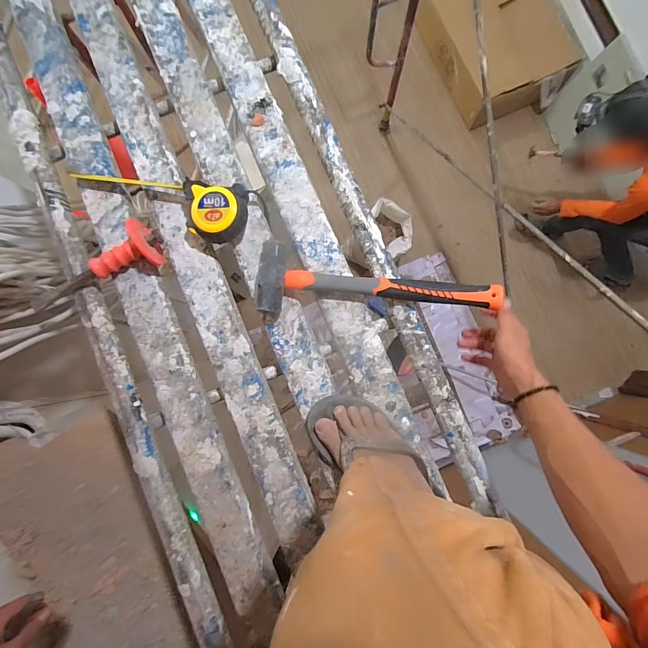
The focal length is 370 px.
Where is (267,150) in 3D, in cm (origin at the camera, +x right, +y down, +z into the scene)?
(-9.3, -28.6, 60.7)

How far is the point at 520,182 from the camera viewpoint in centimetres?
248.7

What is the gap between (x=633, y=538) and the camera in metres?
0.322

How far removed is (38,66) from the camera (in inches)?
25.28

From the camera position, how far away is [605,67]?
1.998 meters

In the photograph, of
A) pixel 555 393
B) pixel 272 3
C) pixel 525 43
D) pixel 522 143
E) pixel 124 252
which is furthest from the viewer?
pixel 522 143

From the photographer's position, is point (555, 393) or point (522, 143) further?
point (522, 143)

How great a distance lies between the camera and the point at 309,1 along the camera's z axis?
2.102 metres

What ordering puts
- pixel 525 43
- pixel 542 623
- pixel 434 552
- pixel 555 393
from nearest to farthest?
pixel 542 623, pixel 434 552, pixel 555 393, pixel 525 43

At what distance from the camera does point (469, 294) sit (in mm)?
547

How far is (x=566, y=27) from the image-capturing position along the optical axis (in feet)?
6.719

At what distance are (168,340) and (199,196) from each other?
0.226 meters

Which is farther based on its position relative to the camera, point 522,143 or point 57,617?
point 522,143

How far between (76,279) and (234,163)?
318mm

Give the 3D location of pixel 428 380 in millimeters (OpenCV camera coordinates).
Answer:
(160, 86, 563)

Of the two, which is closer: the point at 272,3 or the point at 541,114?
the point at 272,3

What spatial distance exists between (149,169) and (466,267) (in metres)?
2.024

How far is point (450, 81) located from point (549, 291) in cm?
143.1

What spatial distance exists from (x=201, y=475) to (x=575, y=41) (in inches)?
110.35

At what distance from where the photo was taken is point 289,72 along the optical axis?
0.618 meters

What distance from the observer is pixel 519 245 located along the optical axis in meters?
2.235

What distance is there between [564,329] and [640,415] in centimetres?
92.3

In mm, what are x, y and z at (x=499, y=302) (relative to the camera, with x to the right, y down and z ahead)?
(262, -32, 551)
